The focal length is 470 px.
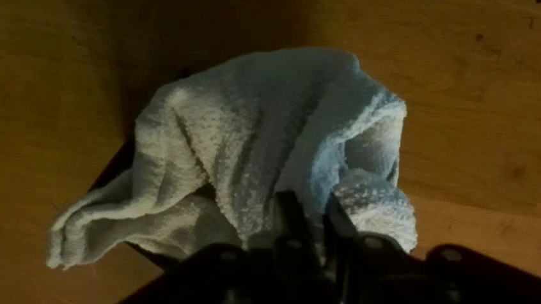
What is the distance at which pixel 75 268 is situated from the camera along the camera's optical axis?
1.112ft

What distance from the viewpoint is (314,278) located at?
10.5cm

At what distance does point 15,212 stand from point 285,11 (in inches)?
9.49

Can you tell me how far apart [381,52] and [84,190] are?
23.3cm

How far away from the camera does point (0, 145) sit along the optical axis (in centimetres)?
31.4

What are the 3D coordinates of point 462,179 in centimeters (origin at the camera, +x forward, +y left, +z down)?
(36.8, -14.2, 2.1)

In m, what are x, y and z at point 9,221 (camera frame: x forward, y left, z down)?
(0.325, 0.191, 0.051)

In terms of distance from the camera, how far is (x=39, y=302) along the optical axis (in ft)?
1.114

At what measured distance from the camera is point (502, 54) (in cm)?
35.3

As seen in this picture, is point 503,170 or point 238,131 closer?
point 238,131

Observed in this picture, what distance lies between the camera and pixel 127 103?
1.056ft

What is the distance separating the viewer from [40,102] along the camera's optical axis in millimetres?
313

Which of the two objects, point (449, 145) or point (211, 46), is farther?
point (449, 145)

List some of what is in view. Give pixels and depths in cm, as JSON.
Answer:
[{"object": "towel", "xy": [246, 131], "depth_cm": 18.9}]

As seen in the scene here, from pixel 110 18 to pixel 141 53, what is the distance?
0.099 feet

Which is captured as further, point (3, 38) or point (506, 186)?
point (506, 186)

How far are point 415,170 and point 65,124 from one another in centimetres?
25.7

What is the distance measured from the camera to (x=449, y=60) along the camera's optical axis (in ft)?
1.143
